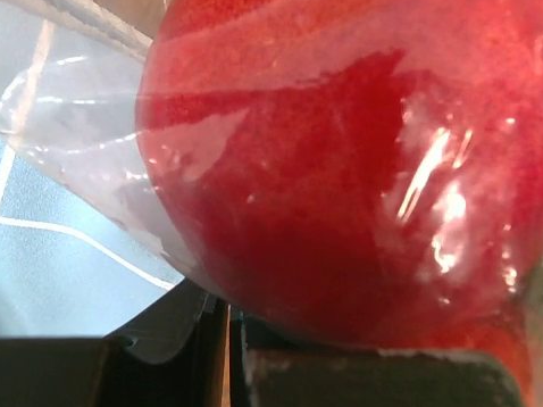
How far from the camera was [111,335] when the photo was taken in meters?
0.077

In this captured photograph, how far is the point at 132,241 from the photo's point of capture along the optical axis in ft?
0.481

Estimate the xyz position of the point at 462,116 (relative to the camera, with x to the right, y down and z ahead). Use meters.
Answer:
(0.035, -0.016, 0.082)

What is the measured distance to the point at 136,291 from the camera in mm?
160

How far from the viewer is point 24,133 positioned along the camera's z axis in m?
0.120

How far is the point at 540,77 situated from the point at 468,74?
16mm

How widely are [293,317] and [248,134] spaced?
35mm

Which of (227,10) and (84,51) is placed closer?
(227,10)

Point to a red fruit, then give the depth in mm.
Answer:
(362, 131), 79 mm

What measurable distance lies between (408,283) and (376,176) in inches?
0.89

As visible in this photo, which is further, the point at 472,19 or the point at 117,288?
the point at 117,288

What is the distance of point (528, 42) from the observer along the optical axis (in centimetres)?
8.2

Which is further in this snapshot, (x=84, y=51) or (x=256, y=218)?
(x=84, y=51)

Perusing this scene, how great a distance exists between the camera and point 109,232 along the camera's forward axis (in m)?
0.145

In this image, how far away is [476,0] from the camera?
7.9cm

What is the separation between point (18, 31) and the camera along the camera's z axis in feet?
0.357

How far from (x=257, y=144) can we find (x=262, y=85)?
0.011 m

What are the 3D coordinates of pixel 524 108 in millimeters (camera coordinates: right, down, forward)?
(48, -18, 85)
